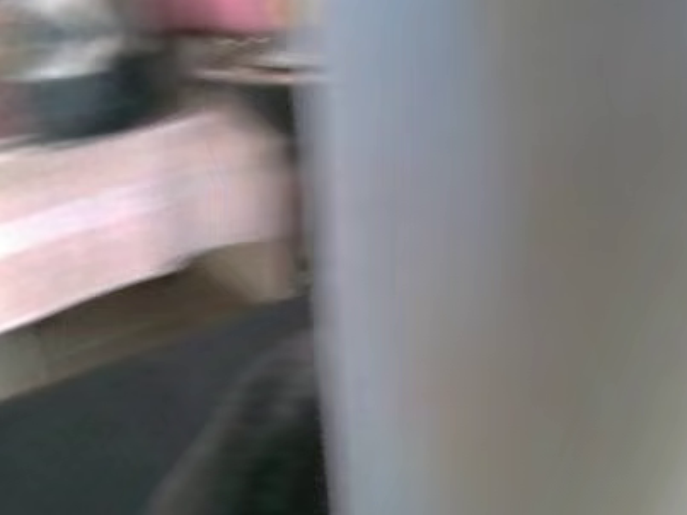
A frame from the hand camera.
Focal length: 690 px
### Which one is deeper in the image, pixel x=241, y=416 or pixel x=599, y=444? Tell me briefly.
pixel x=241, y=416

### What distance separates pixel x=70, y=104 from pixel x=411, y=173? Report lengths in centimeters. Tell me briefly.
roughly 95.6 centimetres

### Pixel x=413, y=14 and pixel x=70, y=104: which one is nearer to the camera? Answer in a sentence.
Pretty sure it's pixel x=413, y=14.

### Guess how far pixel x=527, y=503 is from the lens. Report lengths in centimeters. Tell me briefly.
Looks like 6.3 centimetres.

### Would you say pixel x=449, y=318 sits under 3.3 centimetres away from the camera? Write 1 for yes and 0 for no.
0

